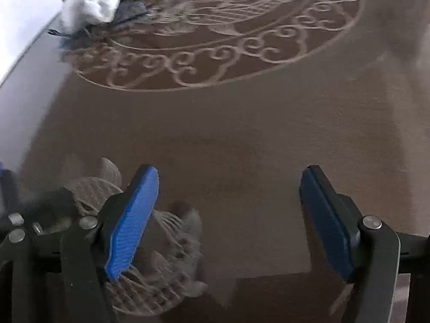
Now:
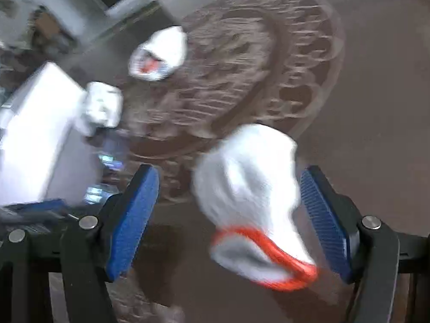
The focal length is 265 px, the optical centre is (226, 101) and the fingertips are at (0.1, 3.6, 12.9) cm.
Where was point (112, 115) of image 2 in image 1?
[111, 13]
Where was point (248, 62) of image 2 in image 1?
out of view
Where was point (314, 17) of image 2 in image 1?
out of view
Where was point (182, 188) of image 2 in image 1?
[198, 74]
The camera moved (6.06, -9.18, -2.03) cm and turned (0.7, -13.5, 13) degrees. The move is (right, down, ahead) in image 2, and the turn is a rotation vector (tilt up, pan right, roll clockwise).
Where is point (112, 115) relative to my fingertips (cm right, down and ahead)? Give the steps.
Same point in image 1: (111, 13)
Lens distortion: too large to triangulate
Depth by eye ≈ 32.9 cm
Right of the camera ≈ -15.3 cm
Down from the camera ≈ 1.8 cm
Offset = (right, down, depth) − fingertips = (-15.3, 1.8, 32.9) − (0.1, 3.6, 12.9) = (-15.4, -1.8, 20.0) cm
Between the fingers? no
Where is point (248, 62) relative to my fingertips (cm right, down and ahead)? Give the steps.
Same point in image 1: out of view, so can't triangulate
Depth by eye ≈ 27.1 cm
Right of the camera = (x − centre x) × depth ÷ focal length = (248 − 226) × 27.1 ÷ 265 = 2.2 cm
Down from the camera = (y − centre y) × depth ÷ focal length = (62 − 101) × 27.1 ÷ 265 = -4.0 cm
Offset = (right, down, depth) − fingertips = (2.2, -4.0, 27.1) − (0.1, 3.6, 12.9) = (2.1, -7.6, 14.2) cm
Between the fingers? no
